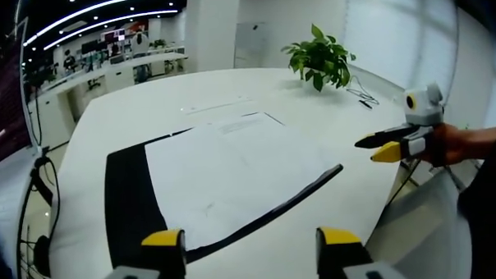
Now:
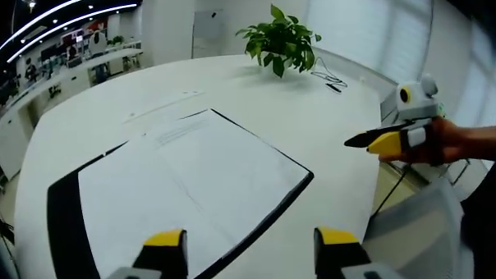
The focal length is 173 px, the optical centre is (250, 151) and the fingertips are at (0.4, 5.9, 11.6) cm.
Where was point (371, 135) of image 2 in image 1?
[379, 137]
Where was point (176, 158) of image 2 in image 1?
[240, 144]
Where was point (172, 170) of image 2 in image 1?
[237, 151]
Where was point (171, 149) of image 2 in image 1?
[235, 138]
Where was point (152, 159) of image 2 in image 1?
[218, 142]
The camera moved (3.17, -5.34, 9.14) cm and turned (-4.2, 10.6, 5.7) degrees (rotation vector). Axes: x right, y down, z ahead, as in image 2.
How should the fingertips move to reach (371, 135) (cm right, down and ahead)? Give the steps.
Same point in image 1: (379, 137)
Lens distortion: too large to triangulate
Depth by eye ≈ 24.3 cm
Right of the camera ≈ 20.8 cm
Down from the camera ≈ -2.7 cm
From the fingertips = (right, down, depth) - fingertips = (20.8, -2.7, 24.3) - (0.4, 5.9, 11.6) = (20.4, -8.6, 12.7) cm
Between the fingers? no
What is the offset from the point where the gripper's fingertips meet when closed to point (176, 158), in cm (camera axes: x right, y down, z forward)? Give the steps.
Same point in image 1: (240, 144)
Lens distortion: too large to triangulate
Depth by eye ≈ 28.8 cm
Right of the camera ≈ -13.0 cm
Down from the camera ≈ 1.2 cm
From the fingertips = (right, down, depth) - fingertips = (-13.0, 1.2, 28.8) - (0.4, 5.9, 11.6) = (-13.4, -4.7, 17.2) cm
Between the fingers? no
